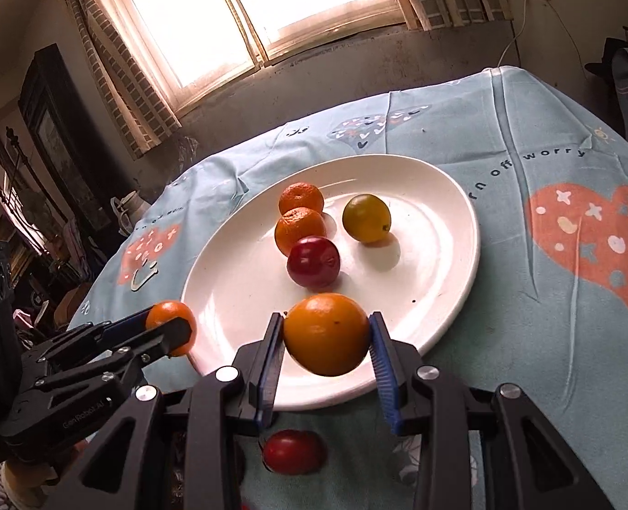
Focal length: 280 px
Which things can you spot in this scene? There are black grippers, orange, red and yellowish fruits, a white plate, a blue patterned cloth, a window and curtains.
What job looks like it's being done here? Grippers appear to be picking up fruit and moving it to or from a white plate.
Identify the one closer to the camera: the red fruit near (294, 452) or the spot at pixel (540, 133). Between the red fruit near (294, 452) and the spot at pixel (540, 133), the one closer to the camera is the red fruit near (294, 452).
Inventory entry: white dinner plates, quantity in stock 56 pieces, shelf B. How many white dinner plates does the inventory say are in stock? The inventory lists 56 pieces in stock.
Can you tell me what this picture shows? Two black grippers each hold an orange fruit near a white plate of small colourful fruit, on a table or bed covered in blue patterned cloth beneath a bright window.
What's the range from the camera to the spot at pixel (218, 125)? The range from the camera to the spot at pixel (218, 125) is 108.4 cm.
